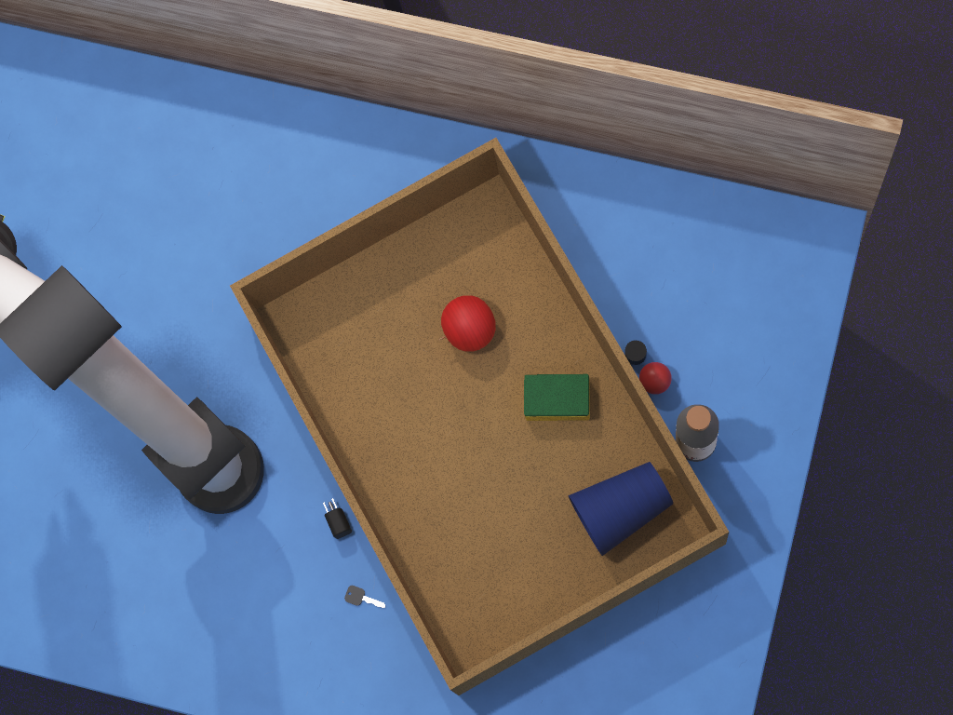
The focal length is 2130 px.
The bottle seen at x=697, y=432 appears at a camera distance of 2.67 meters.
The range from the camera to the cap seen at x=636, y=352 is 2.82 meters.
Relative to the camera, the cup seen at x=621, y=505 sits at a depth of 2.72 meters.
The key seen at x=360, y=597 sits 2.80 meters from the camera.
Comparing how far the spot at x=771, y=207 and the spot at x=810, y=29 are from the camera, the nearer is the spot at x=771, y=207.
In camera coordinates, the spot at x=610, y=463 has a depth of 2.81 meters.
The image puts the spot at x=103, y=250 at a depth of 2.94 meters.
